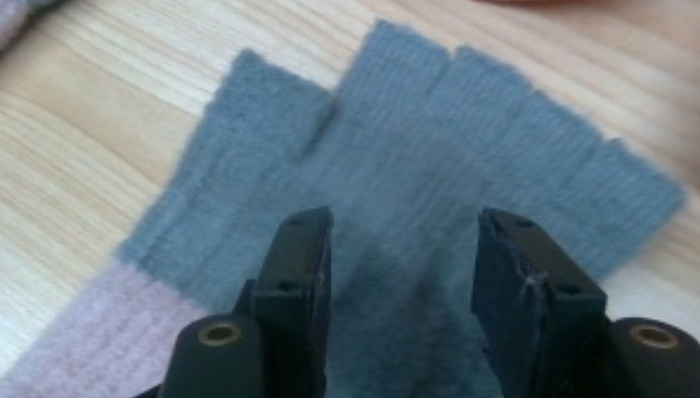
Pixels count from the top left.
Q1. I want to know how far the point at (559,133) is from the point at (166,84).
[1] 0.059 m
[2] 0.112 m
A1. [2] 0.112 m

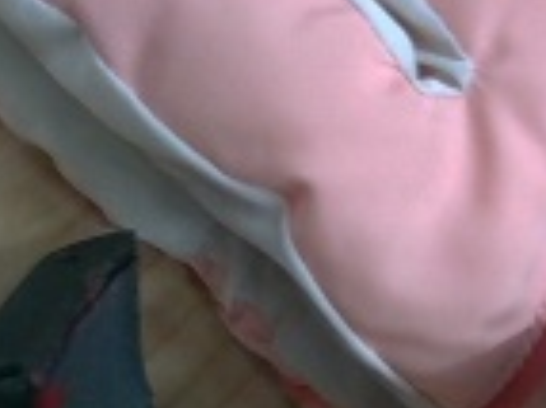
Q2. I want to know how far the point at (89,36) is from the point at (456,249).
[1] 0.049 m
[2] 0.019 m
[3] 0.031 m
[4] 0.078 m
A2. [1] 0.049 m

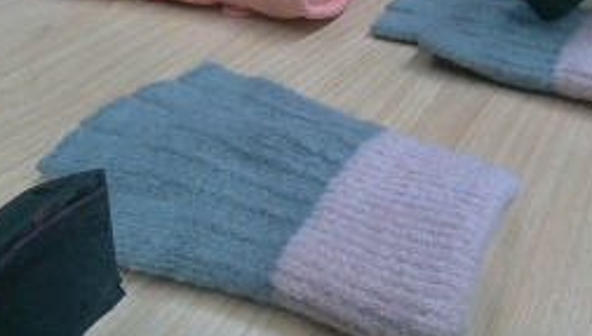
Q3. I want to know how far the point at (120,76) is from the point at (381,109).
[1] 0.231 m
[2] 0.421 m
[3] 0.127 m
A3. [3] 0.127 m

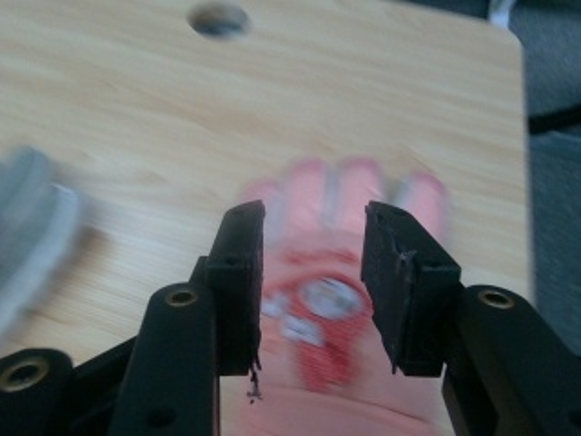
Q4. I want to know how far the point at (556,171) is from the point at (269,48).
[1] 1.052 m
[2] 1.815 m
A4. [1] 1.052 m

